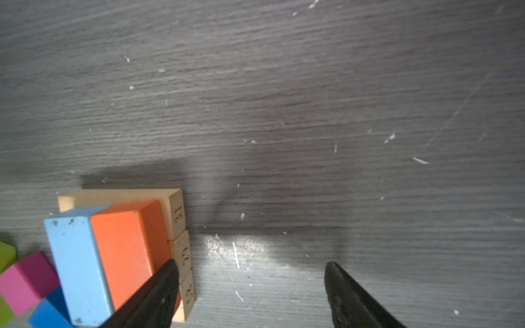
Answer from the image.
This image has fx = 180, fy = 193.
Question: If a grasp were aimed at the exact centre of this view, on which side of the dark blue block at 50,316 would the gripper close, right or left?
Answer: right

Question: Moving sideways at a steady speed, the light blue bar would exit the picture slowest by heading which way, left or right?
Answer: right

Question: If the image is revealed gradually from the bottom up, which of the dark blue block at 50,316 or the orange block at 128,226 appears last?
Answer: the orange block

